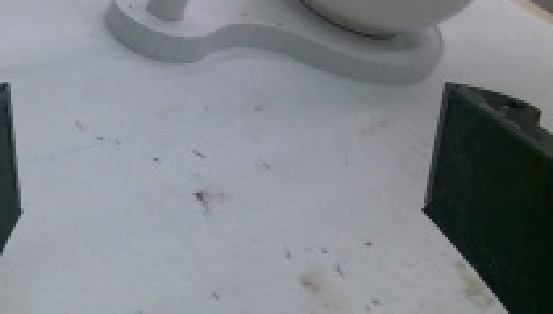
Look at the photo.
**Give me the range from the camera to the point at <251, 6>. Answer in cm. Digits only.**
34.1

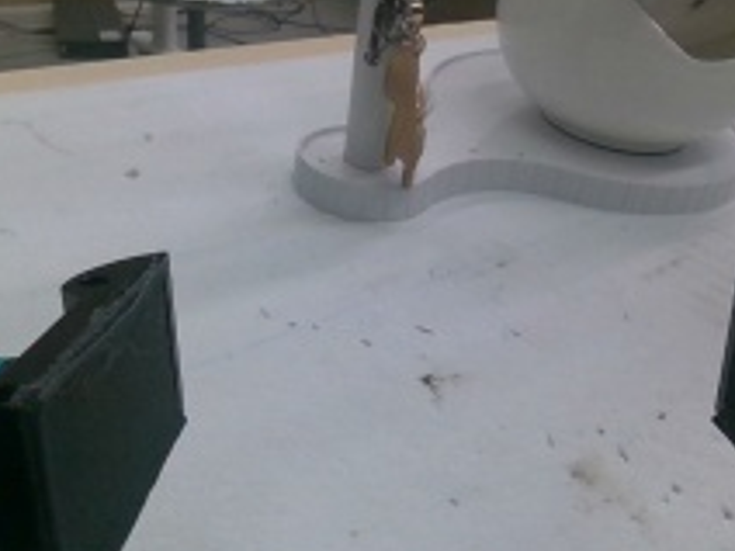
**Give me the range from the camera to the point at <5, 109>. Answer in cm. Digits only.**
34.1

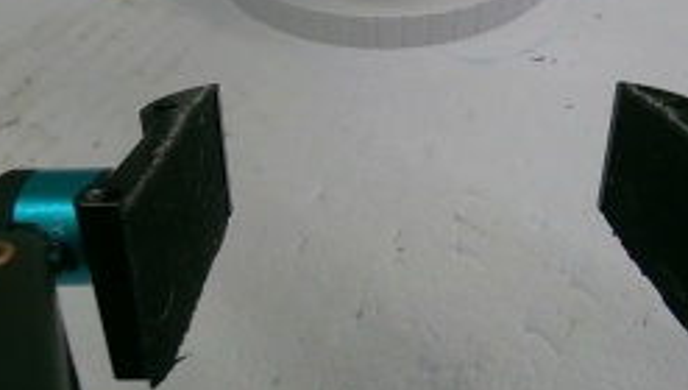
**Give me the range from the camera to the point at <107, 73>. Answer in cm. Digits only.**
23.2

